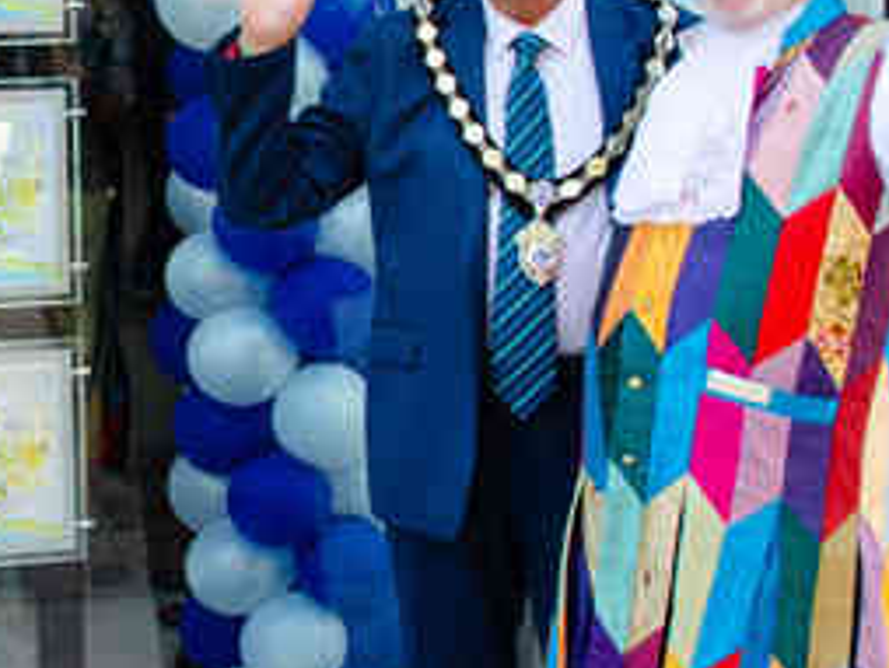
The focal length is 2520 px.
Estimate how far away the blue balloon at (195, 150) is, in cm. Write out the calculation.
Opposite edges: (200, 98), (199, 188)
Actual size ≈ 16.5 cm
Apparent size = √((200 - 199)² + (188 - 98)²) = 90 px
Depth = focal length · actual size / apparent size = 2520 · 16.5 / 90 = 462.0 cm
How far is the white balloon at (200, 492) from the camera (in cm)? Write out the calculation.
Opposite edges: (188, 459), (188, 529)
Actual size ≈ 13.0 cm
Apparent size = 529 - 459 = 70 px
Depth = focal length · actual size / apparent size = 2520 · 13.0 / 70 = 468.0 cm
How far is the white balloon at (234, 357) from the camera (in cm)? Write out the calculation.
Opposite edges: (185, 357), (295, 357)
Actual size ≈ 19.9 cm
Apparent size = 295 - 185 = 110 px
Depth = focal length · actual size / apparent size = 2520 · 19.9 / 110 = 455.9 cm
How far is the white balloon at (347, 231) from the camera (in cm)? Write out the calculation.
Opposite edges: (364, 188), (364, 275)
Actual size ≈ 15.8 cm
Apparent size = 275 - 188 = 87 px
Depth = focal length · actual size / apparent size = 2520 · 15.8 / 87 = 457.7 cm
